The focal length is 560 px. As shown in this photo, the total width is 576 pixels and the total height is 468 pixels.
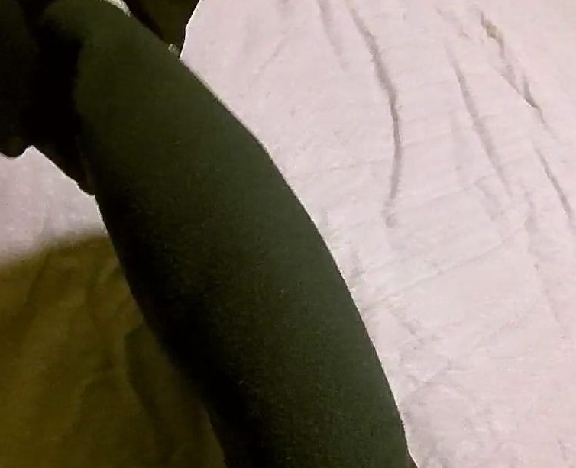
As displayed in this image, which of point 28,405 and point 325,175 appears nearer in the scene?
point 28,405

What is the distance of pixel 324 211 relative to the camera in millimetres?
461

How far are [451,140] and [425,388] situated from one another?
0.327 meters

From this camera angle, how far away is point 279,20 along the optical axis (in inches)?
25.50

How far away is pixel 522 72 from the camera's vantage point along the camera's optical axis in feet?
2.732

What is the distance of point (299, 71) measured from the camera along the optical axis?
588 millimetres

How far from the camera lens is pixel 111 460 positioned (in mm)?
285

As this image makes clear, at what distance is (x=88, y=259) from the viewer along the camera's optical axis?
357mm

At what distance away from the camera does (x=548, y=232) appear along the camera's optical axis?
0.578m

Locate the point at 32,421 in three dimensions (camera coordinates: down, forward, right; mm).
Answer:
(100, 283, -145)

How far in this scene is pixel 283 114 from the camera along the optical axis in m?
0.529

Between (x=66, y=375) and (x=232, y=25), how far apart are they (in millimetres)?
435

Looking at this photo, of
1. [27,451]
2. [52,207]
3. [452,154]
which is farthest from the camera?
[452,154]

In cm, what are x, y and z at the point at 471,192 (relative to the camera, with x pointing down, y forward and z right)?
(-4.6, 56.3, 18.7)

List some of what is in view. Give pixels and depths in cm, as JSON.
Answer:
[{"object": "bed", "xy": [490, 159], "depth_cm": 62.4}]

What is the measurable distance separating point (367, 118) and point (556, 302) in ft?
0.871

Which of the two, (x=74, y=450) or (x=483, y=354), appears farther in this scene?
(x=483, y=354)

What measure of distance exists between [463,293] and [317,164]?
16.8 centimetres
